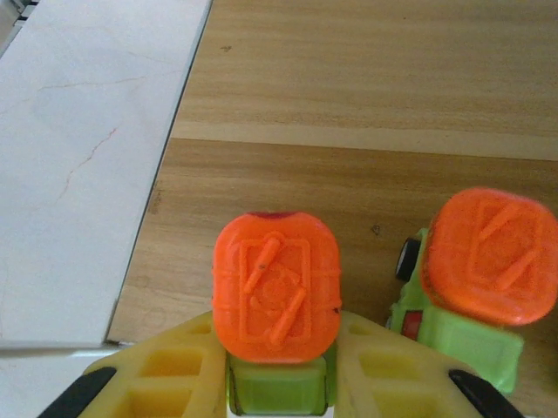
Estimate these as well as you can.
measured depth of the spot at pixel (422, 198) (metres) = 0.115
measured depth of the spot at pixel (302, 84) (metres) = 0.141
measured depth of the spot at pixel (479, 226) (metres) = 0.075
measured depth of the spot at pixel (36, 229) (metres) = 0.323
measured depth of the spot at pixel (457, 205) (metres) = 0.079
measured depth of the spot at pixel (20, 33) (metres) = 0.436
